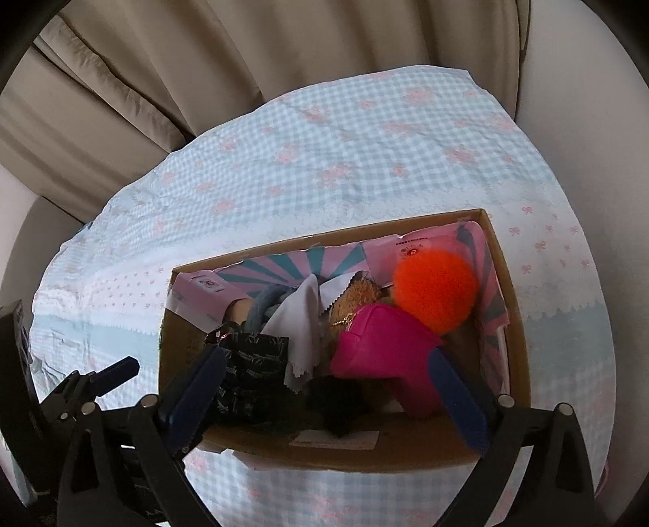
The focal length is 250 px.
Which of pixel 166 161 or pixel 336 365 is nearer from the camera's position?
pixel 336 365

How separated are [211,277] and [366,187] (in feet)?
0.711

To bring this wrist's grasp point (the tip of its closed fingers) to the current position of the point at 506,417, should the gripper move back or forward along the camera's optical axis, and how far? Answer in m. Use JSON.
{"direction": "back", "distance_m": 0.072}

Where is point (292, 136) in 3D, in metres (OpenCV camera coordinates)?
(-0.055, -0.248, 0.385)

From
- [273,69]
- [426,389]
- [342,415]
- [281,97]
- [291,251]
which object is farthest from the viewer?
[273,69]

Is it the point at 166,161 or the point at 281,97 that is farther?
the point at 166,161

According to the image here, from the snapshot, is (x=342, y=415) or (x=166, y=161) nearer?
(x=342, y=415)

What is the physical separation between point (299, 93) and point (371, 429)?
0.536m

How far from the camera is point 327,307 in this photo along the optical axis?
0.216m

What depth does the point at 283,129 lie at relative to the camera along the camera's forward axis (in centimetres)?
39.5

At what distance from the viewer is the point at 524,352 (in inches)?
4.05

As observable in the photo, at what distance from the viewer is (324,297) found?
8.54 inches

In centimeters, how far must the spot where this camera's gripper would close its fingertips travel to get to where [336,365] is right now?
5.4

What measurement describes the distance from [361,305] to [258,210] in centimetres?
23.7

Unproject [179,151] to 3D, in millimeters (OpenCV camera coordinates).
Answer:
(-366, -318, 491)

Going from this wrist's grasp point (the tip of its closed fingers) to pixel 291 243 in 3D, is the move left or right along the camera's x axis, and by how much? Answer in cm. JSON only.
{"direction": "left", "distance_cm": 2.7}

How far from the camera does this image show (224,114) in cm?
56.5

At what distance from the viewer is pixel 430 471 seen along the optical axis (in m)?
0.159

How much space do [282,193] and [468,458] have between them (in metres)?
0.368

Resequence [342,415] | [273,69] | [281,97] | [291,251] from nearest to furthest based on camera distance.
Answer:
[342,415] → [291,251] → [281,97] → [273,69]

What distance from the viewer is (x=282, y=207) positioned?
13.37 inches

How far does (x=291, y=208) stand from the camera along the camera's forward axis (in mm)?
333

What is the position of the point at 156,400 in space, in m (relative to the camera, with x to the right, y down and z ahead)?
(-0.063, 0.046, 0.070)

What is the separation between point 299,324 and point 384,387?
97mm

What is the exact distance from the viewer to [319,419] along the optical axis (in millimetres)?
204

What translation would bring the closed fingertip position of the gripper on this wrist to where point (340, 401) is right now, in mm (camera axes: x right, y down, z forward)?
(12, 57, 44)
